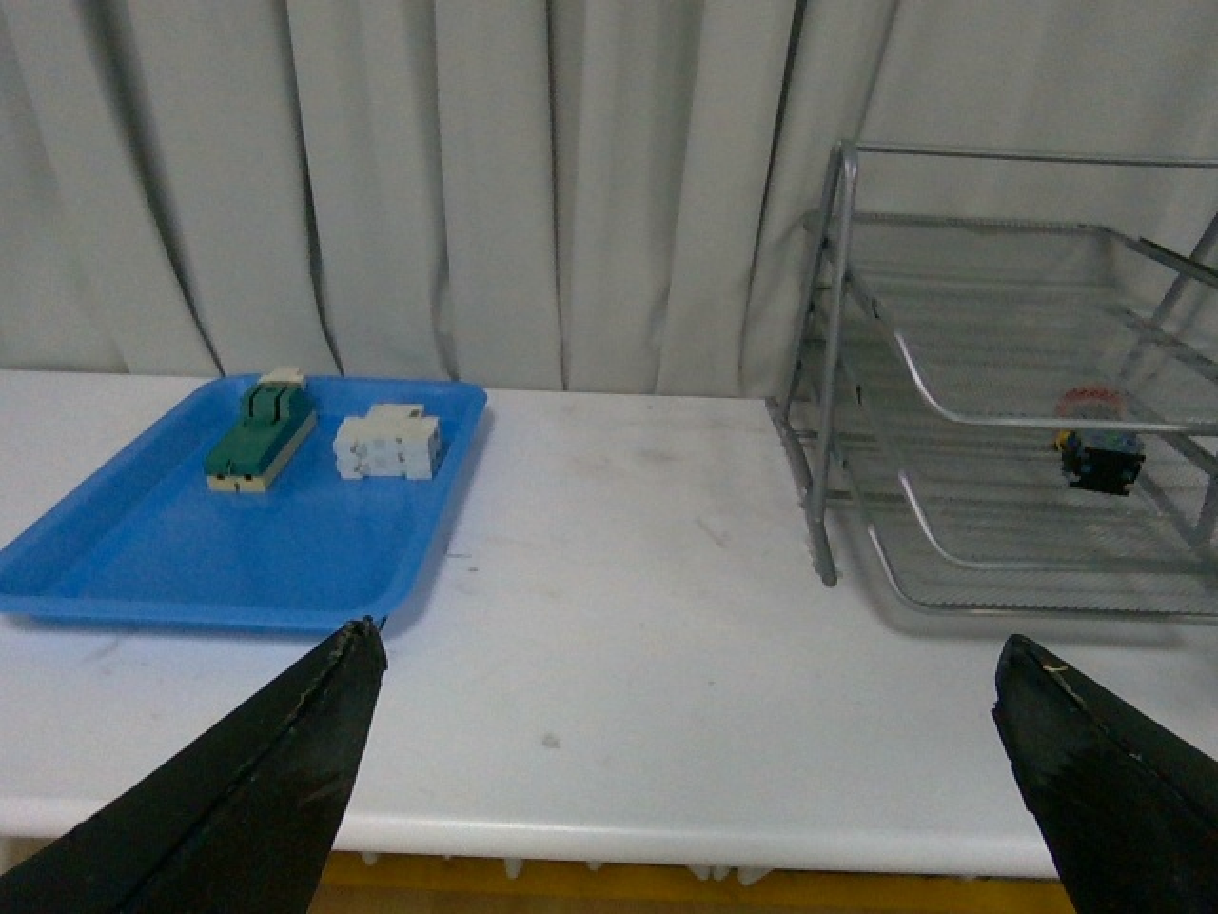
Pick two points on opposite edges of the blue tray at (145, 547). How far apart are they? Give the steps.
Real size ≈ 27.3 cm
Edges: (67, 495), (450, 509)
Apparent size = √((450 − 67)² + (509 − 495)²) = 383 px
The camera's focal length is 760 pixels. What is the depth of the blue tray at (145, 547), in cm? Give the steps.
Distance = focal length × real size ÷ apparent size = 760 × 27.3 ÷ 383 = 54.2 cm
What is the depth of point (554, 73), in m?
0.602
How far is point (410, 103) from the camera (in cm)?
60.6
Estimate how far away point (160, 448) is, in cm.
61.4
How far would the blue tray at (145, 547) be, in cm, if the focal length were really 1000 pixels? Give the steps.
Distance = focal length × real size ÷ apparent size = 1000 × 27.3 ÷ 383 = 71.3 cm
